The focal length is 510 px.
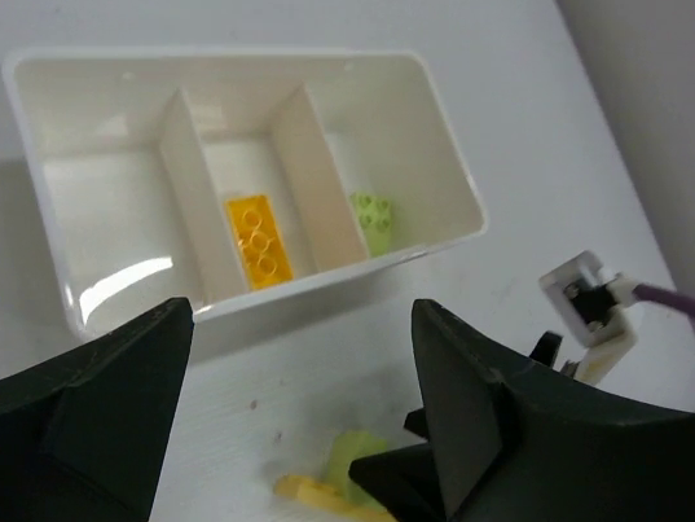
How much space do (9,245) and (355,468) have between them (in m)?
0.235

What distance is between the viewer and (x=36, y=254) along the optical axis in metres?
0.283

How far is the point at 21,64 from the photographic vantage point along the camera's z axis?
0.218 metres

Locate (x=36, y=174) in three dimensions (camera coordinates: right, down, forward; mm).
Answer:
(-132, -37, 208)

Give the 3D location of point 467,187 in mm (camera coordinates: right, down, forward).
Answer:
(83, -51, 352)

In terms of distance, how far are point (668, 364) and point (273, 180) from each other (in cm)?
49.7

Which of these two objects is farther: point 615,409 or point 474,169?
point 474,169

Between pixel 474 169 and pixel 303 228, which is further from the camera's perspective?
pixel 474 169

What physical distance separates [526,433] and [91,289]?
281mm

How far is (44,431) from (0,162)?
281 millimetres

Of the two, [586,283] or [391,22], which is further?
[391,22]

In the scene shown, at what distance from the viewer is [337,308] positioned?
0.377 meters

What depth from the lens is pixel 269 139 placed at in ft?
1.254

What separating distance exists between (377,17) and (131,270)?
0.348m

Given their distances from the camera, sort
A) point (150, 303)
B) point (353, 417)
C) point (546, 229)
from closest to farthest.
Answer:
point (150, 303) < point (353, 417) < point (546, 229)

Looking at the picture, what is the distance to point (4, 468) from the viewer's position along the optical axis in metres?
0.061

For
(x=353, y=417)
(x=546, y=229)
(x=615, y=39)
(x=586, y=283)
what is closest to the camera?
(x=586, y=283)

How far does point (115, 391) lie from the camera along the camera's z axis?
0.094 meters

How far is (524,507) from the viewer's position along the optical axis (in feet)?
0.234

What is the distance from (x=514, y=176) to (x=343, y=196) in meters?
0.275

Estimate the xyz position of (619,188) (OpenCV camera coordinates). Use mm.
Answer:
(337, -90, 637)

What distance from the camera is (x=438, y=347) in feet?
0.392

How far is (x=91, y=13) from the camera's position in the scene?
0.340 m
